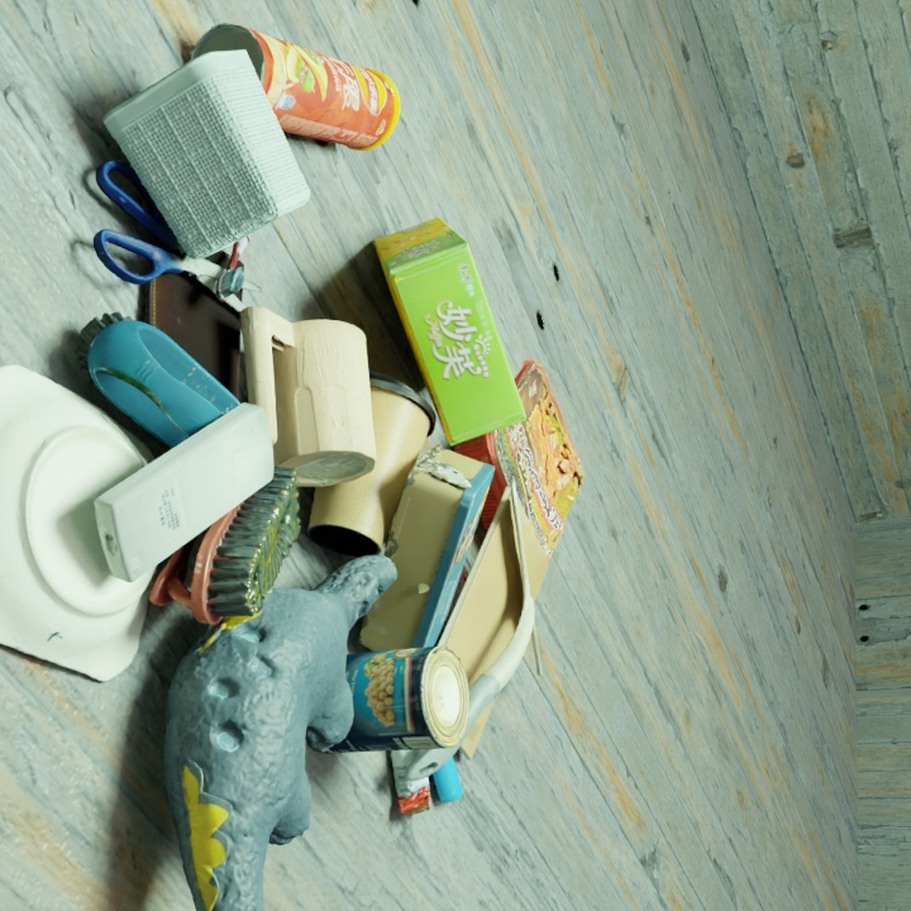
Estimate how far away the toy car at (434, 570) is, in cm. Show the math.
Edges: (459, 506), (430, 633)
Actual size parallel to the image plane ≈ 11.6 cm
Apparent size = sqrt((459 - 430)^2 + (633 - 506)^2) = 130 px
Focal length ≈ 1160 px
Depth = focal length * actual size / apparent size = 1160 * 11.6 / 130 = 103.5 cm
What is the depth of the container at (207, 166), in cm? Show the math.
Edges: (169, 74), (256, 231)
Actual size parallel to the image plane ≈ 12.3 cm
Apparent size = sqrt((256 - 169)^2 + (231 - 74)^2) = 179 px
Depth = focal length * actual size / apparent size = 1160 * 12.3 / 179 = 79.7 cm
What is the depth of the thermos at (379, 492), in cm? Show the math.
Edges: (406, 384), (333, 551)
Actual size parallel to the image plane ≈ 14.8 cm
Apparent size = sqrt((406 - 333)^2 + (551 - 384)^2) = 182 px
Depth = focal length * actual size / apparent size = 1160 * 14.8 / 182 = 94.3 cm
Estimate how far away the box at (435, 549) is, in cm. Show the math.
Edges: (457, 452), (395, 649)
Actual size parallel to the image plane ≈ 16.7 cm
Apparent size = sqrt((457 - 395)^2 + (649 - 452)^2) = 207 px
Depth = focal length * actual size / apparent size = 1160 * 16.7 / 207 = 93.6 cm
